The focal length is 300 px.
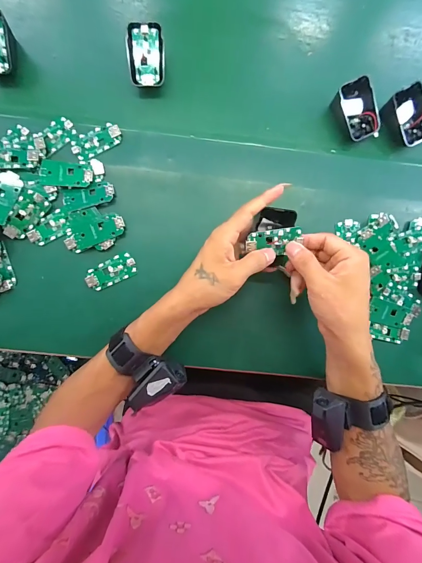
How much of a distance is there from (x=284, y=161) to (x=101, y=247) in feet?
0.894

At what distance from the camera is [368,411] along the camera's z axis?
12.44 inches

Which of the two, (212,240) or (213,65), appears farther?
(213,65)

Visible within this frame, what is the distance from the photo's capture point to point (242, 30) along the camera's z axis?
59.6 centimetres

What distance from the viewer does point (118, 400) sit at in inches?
13.54

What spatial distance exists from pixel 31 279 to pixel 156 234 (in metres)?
0.168

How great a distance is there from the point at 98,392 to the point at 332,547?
0.293 m

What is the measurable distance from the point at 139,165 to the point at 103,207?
0.070 m

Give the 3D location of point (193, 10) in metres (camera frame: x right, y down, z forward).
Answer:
(-0.032, -0.506, 0.556)

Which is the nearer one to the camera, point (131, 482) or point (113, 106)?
point (131, 482)

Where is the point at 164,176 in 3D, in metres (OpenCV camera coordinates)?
(-0.060, -0.135, 0.383)

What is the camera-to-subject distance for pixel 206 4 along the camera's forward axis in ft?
1.821

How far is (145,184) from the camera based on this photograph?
0.380 meters

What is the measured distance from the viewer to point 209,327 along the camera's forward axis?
14.78 inches

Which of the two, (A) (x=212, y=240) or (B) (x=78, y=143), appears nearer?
(A) (x=212, y=240)

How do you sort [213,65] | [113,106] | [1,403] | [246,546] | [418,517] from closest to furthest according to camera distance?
[246,546]
[418,517]
[113,106]
[213,65]
[1,403]

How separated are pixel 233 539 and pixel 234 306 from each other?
0.234m

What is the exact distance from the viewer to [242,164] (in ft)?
1.344

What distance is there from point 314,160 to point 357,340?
25.2 centimetres

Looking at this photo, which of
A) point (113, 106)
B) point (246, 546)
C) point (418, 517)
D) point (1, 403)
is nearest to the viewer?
point (246, 546)

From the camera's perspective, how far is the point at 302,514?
0.361 metres

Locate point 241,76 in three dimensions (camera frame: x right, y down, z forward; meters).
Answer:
(0.066, -0.447, 0.646)

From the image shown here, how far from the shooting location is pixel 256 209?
307 mm
